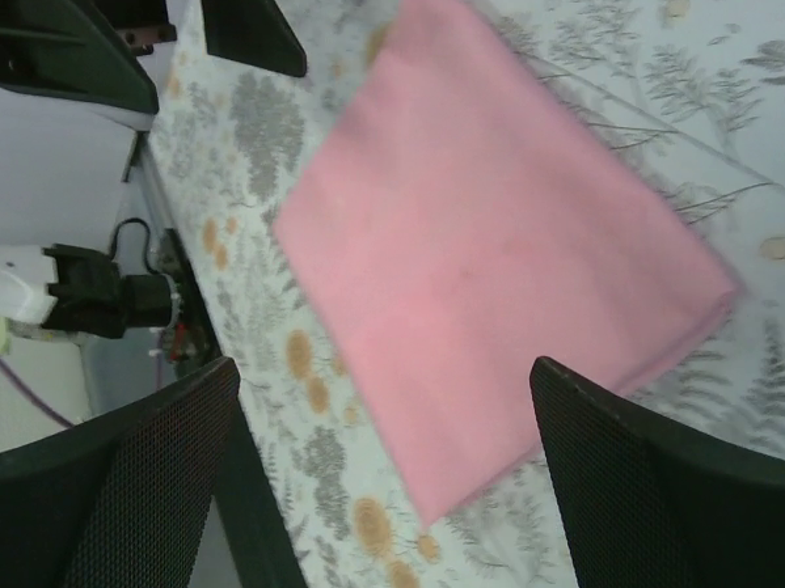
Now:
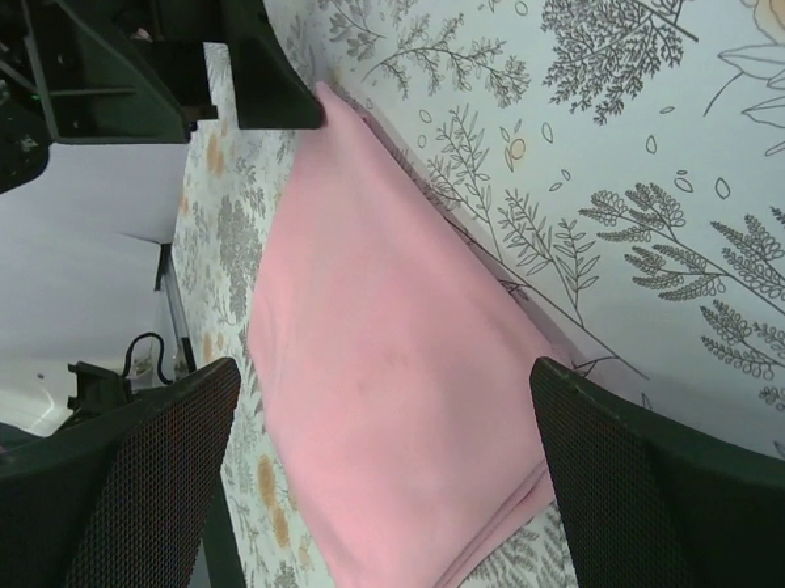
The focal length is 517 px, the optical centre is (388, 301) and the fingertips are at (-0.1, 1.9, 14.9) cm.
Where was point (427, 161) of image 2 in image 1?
[558, 23]
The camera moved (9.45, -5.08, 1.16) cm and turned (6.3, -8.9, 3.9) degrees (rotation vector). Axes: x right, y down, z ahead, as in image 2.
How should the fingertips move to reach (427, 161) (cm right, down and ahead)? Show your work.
Same point in image 1: (558, 23)
Lens distortion: small
Without the rotation = (558, 23) rotated by (-6.3, 8.9, -3.9) degrees = (622, 65)
Disparity in x = 622 - 427 = 195 px
Pixels from centre = 622 - 388 = 234 px
Depth = (focal length × move right - pixels from centre × move ahead) / disparity = (517 × 9.45 - 234 × 1.16) / 195 = (4885.65 - 271.44) / 195 = 4614.21 / 195 = 23.7 cm
Right of the camera = (x - centre x) × depth / focal length = (427 - 388) × 23.7 / 517 = 1.8 cm
Down from the camera = (y - centre y) × depth / focal length = (161 - 301) × 23.7 / 517 = -6.4 cm
Offset = (right, down, depth) - fingertips = (1.8, -6.4, 23.7) - (-0.1, 1.9, 14.9) = (1.9, -8.3, 8.8) cm
Between the fingers? no
